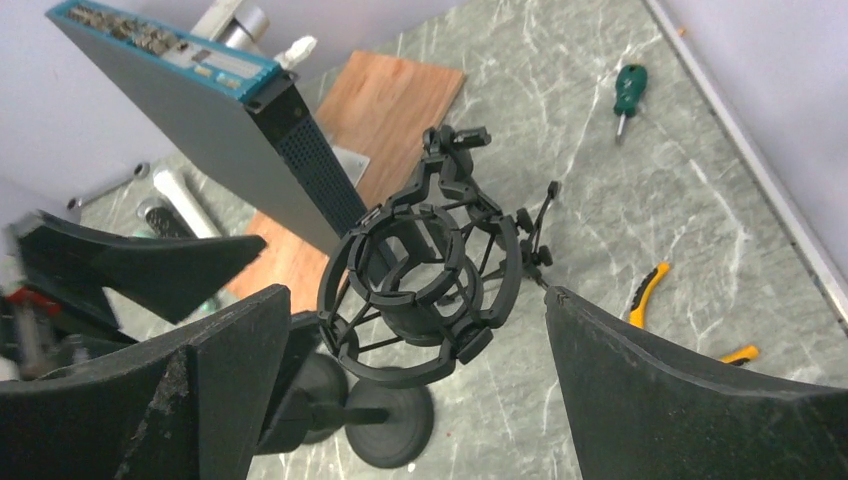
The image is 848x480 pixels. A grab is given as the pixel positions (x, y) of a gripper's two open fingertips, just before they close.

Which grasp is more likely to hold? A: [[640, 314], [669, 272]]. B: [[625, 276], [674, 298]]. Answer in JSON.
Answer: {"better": "B", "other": "too_narrow"}

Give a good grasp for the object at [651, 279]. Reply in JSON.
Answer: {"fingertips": [[631, 281], [664, 297]]}

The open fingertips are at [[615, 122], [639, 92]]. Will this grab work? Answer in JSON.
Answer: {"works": false, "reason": "finger_hits_object"}

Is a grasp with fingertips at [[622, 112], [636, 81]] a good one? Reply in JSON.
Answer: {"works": false, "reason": "too_narrow"}

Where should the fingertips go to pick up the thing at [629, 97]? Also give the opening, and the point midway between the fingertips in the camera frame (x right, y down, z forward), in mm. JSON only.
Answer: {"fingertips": [[605, 108], [649, 106]], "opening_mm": 48, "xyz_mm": [231, -154, 509]}

